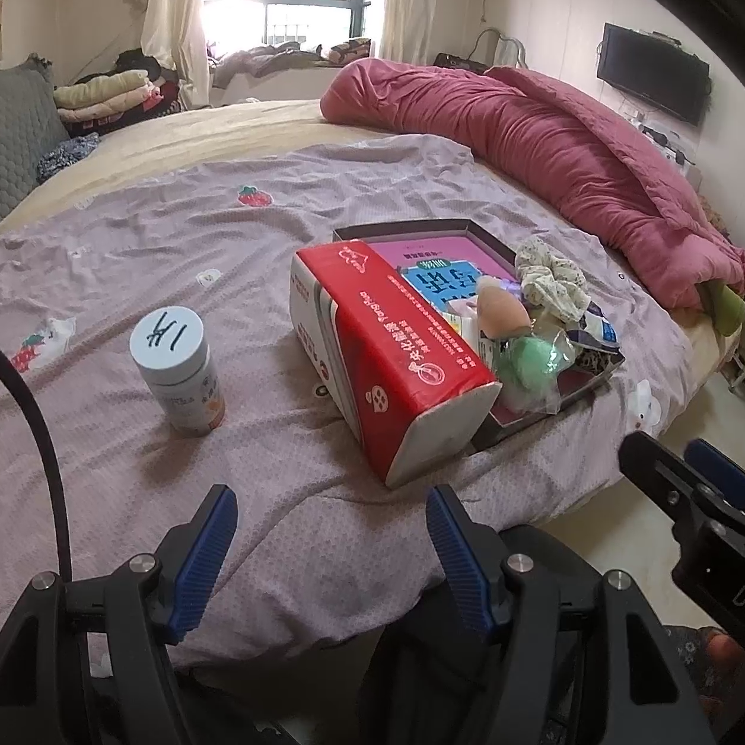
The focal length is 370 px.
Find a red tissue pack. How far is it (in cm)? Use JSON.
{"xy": [387, 346], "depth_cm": 21.7}
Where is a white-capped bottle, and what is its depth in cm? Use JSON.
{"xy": [179, 370], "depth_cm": 20.1}
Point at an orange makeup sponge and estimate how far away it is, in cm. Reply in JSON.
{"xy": [502, 314], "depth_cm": 25.5}
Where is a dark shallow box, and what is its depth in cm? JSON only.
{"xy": [594, 382], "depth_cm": 29.6}
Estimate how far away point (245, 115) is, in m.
1.110
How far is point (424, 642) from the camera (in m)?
0.222
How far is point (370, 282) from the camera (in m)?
0.257
